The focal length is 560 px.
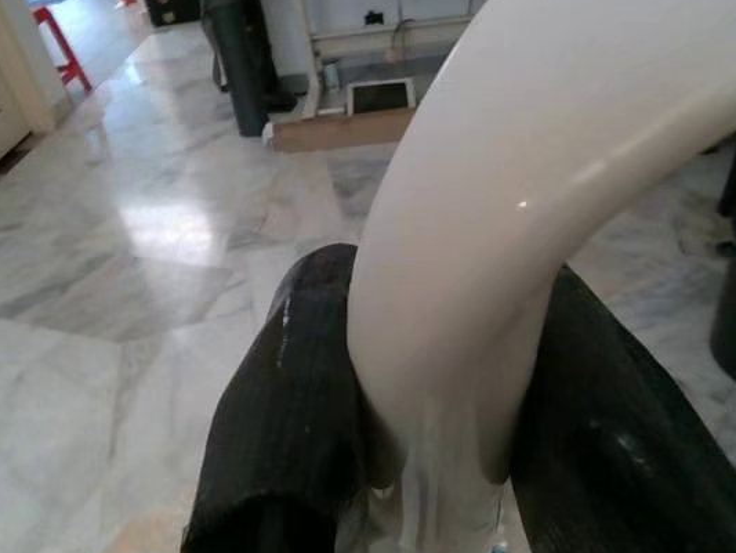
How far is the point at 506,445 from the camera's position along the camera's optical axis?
6.9 centimetres

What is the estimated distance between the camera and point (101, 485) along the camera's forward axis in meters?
0.951

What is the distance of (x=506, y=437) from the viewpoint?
0.068 meters

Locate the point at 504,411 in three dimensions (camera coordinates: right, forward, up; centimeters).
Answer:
(1.5, 6.3, -1.5)

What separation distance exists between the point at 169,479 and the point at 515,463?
1.005 meters

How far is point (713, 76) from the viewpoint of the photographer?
0.055m

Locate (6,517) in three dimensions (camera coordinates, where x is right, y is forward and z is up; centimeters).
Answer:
(-61.5, 92.3, -41.0)

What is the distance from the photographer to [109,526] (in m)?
0.895

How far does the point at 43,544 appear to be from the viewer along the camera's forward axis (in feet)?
2.898

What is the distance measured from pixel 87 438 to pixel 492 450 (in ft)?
3.745

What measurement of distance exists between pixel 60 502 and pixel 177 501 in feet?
0.690

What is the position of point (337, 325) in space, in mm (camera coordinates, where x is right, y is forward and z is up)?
(-4, 66, -6)

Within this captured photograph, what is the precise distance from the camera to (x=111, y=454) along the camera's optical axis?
998 mm

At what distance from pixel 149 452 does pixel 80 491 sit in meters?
0.126

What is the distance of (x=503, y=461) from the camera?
0.072 meters

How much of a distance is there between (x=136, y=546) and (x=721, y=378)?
3.372 ft

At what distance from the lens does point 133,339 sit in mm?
1231
